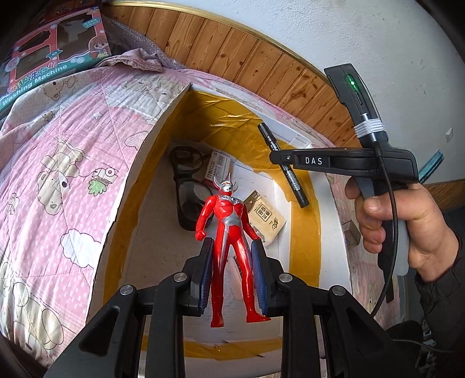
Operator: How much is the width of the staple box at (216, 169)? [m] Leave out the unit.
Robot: 0.038
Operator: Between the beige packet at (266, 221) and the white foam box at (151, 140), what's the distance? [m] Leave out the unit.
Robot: 0.197
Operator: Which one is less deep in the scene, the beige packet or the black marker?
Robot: black marker
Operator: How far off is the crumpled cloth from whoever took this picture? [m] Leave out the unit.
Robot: 0.331
